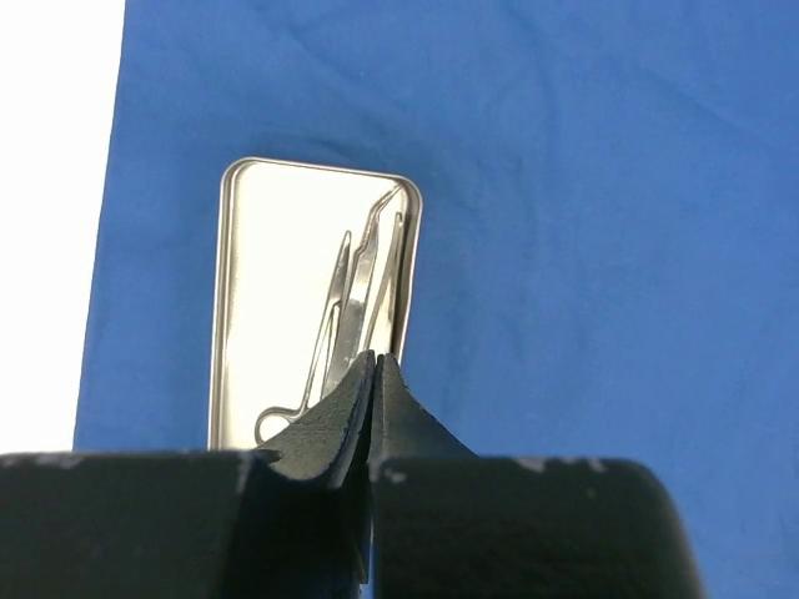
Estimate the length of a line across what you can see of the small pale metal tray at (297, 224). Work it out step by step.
Actual size ~ 9.7 cm
Edge pixels: (215, 302), (407, 313)
Apparent size = sqrt((407 - 215)**2 + (313 - 302)**2) = 192 px
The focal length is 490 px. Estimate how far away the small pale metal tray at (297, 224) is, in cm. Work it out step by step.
Depth = focal length * actual size / apparent size = 490 * 9.7 / 192 = 24.8 cm
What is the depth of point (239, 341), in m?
0.249
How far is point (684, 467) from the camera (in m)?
0.319
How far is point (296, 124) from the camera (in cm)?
22.6
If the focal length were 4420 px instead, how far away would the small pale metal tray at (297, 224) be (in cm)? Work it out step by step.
Depth = focal length * actual size / apparent size = 4420 * 9.7 / 192 = 223.3 cm
